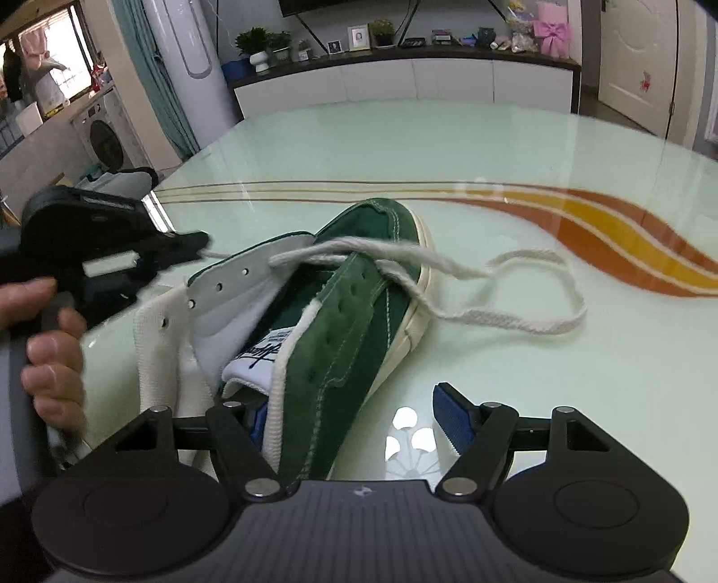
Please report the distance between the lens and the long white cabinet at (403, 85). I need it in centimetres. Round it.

Around 159 cm.

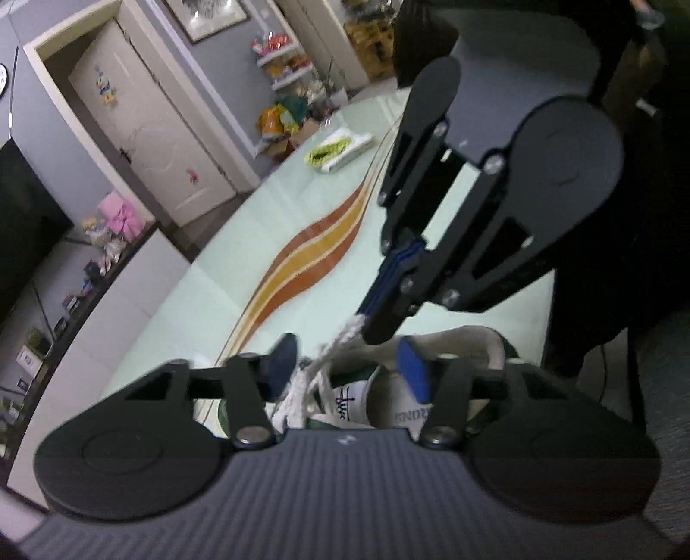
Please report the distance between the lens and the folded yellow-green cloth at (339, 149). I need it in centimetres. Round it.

Around 62 cm.

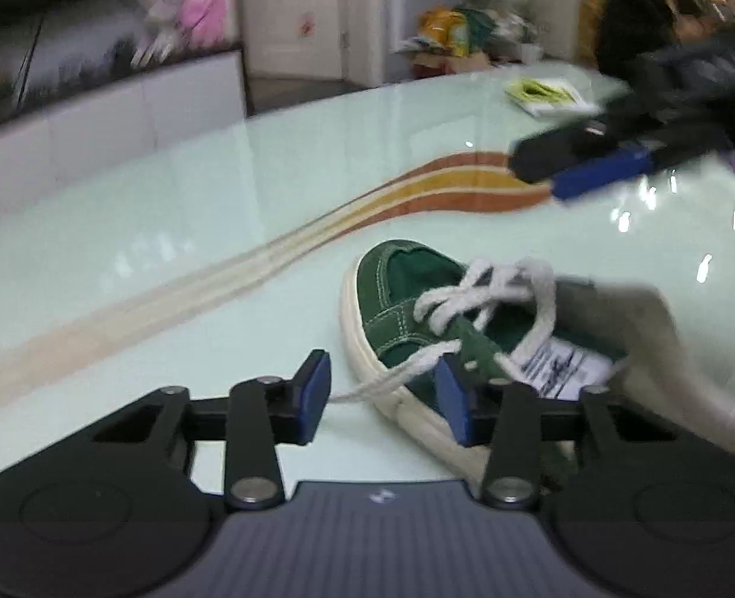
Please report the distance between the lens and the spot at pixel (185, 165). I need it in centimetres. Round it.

Around 51 cm.

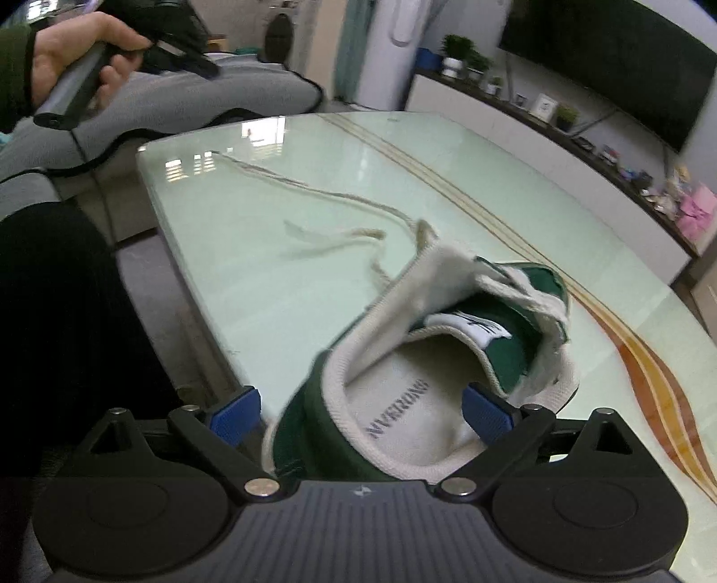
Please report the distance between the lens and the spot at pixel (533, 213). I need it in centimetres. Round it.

Around 47 cm.

